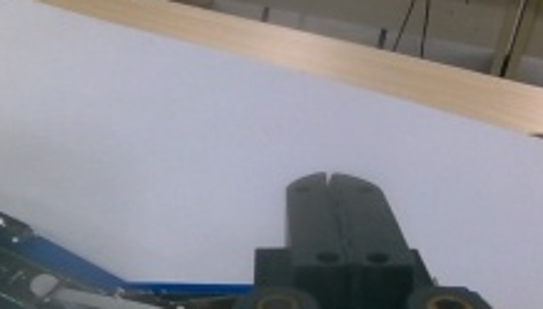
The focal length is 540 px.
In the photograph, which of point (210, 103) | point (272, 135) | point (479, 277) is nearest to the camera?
point (479, 277)

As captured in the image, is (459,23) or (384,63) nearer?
(384,63)

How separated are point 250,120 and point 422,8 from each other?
1.18 metres

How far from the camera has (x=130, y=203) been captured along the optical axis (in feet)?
0.78

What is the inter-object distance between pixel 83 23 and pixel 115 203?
0.20 m

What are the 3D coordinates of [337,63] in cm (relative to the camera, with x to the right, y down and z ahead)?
(4.8, -6.5, 39.7)

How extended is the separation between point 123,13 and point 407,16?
1.05 metres

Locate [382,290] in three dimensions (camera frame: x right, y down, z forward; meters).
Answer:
(0.016, 0.020, 0.076)

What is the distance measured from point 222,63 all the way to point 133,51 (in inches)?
2.46

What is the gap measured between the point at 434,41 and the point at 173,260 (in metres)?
1.31

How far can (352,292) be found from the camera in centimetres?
7.7

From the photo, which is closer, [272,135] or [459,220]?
[459,220]

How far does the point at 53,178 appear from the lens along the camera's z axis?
0.833 feet

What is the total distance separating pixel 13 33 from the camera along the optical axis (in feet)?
1.25

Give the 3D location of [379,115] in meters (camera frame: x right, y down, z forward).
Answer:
(0.060, -0.021, 0.298)

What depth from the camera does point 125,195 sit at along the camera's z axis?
24.3 centimetres

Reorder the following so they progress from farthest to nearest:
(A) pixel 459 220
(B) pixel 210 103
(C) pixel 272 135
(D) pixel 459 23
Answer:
(D) pixel 459 23 > (B) pixel 210 103 > (C) pixel 272 135 > (A) pixel 459 220

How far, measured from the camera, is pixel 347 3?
142.1 cm

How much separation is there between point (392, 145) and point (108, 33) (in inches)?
8.62

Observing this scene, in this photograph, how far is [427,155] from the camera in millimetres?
268

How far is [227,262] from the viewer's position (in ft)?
0.69

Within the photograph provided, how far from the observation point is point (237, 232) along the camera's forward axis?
22.5 centimetres

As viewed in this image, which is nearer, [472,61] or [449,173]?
[449,173]
